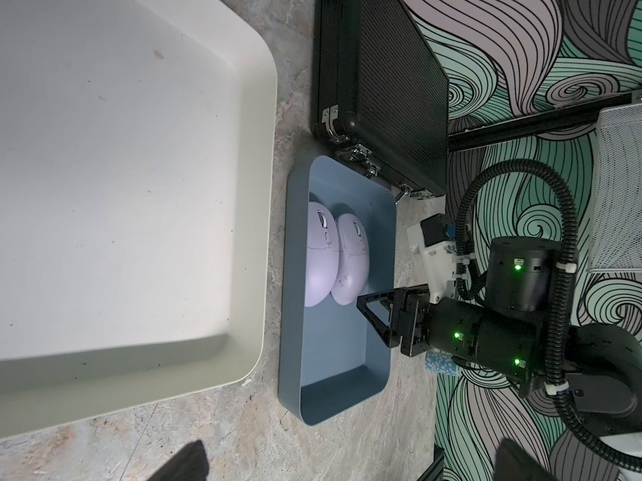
Taken left-right from the claw, the bluish-white mouse at (353,268) is located 5 mm to the right.
Ignoring sideways offset, the bluish-white mouse at (353,268) is ahead of the fingertips along the gripper's axis by 280 mm.
